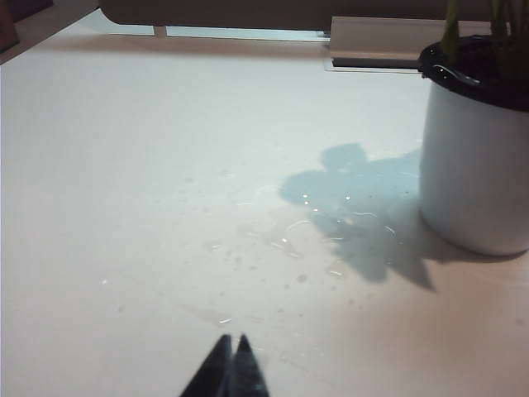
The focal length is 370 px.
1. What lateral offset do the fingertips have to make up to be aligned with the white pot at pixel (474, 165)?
Right: 0.133 m
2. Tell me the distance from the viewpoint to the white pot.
0.233 m
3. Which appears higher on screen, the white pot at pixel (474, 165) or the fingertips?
The white pot at pixel (474, 165)
